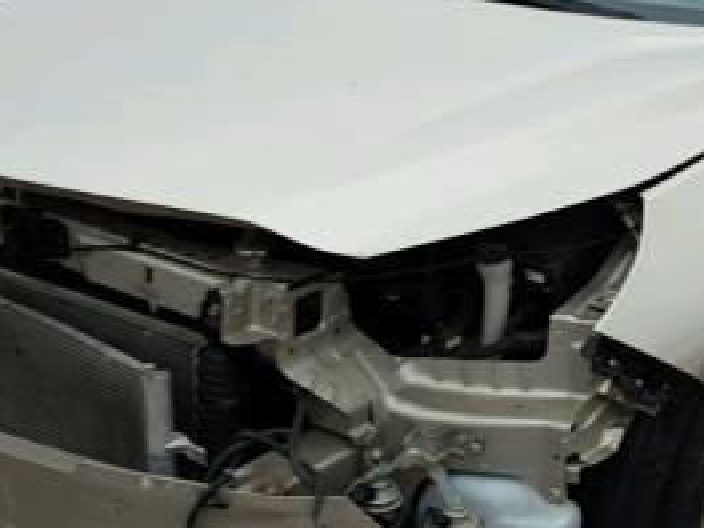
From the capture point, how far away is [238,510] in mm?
2500

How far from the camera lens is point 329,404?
2.58m

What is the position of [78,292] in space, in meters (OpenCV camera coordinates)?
(-0.47, 0.05, 2.87)

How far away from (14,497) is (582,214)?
102 cm

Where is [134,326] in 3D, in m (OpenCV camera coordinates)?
(-0.35, 0.10, 2.72)

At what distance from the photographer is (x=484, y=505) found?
2.56 meters

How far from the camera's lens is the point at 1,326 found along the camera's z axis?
2.82 m

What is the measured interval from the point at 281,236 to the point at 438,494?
0.48m

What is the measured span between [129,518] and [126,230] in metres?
0.50

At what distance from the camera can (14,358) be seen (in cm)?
281

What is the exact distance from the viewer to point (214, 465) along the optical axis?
257 centimetres

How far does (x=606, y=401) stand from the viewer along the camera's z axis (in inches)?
102

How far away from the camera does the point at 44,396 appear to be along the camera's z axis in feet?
9.12

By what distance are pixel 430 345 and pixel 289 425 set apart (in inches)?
10.5

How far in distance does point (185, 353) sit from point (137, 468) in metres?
0.19

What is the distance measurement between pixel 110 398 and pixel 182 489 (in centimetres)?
23

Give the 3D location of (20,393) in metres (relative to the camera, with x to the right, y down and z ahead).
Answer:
(-0.56, 0.22, 2.82)

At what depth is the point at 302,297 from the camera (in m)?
2.57
